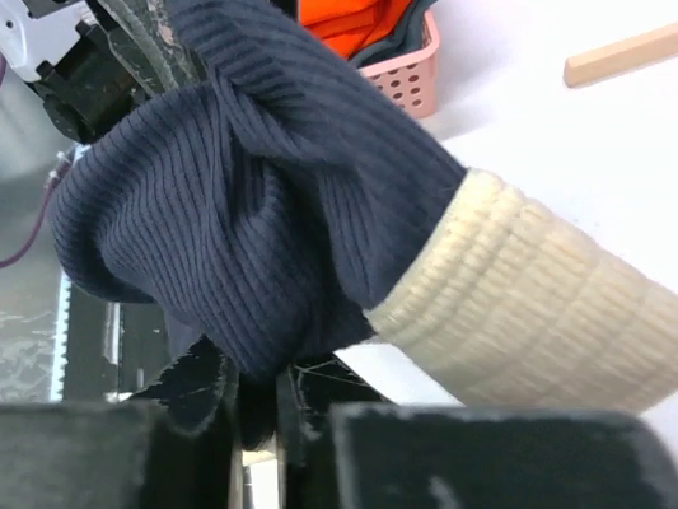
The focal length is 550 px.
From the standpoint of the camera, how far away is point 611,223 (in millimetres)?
422

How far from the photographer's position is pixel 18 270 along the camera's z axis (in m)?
0.520

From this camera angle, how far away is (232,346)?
9.2cm

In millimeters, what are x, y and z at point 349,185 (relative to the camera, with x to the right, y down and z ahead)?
(1, -10, 79)

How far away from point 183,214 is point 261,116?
0.072ft

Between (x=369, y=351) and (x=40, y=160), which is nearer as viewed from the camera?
(x=369, y=351)

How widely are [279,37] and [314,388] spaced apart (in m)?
0.052

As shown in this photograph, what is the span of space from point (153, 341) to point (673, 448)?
367 mm

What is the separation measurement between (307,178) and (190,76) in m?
0.028

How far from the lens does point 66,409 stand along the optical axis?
0.107 feet

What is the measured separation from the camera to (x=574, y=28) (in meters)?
0.512

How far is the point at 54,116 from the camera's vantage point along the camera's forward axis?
44.2 cm

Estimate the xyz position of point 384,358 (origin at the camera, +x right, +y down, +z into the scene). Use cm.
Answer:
(3.2, 7.5, 41.0)

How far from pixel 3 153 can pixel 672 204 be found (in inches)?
26.42

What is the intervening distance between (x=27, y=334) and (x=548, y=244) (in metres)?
0.521

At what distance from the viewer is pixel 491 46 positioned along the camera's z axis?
1.716ft

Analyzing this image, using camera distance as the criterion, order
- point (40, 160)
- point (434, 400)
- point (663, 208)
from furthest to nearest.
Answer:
1. point (40, 160)
2. point (663, 208)
3. point (434, 400)

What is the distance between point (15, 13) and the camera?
0.380 metres

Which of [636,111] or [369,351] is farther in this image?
[636,111]

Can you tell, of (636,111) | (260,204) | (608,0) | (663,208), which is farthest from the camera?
(608,0)

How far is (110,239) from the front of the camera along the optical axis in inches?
3.99

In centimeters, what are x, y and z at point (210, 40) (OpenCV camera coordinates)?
(-2.0, -3.3, 8.1)

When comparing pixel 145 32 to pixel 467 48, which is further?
pixel 467 48
